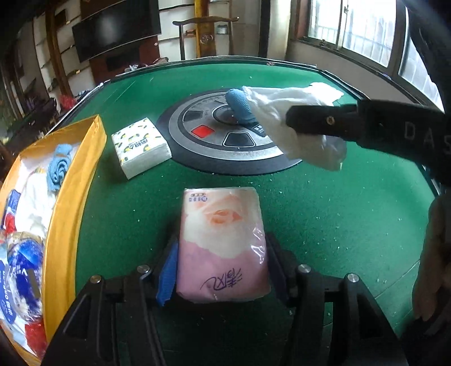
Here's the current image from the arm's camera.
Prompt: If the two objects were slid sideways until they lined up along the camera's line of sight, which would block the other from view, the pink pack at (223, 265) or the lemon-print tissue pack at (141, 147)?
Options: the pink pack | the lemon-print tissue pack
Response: the pink pack

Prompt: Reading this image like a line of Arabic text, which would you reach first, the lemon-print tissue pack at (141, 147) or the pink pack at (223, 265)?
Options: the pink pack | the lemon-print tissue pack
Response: the pink pack

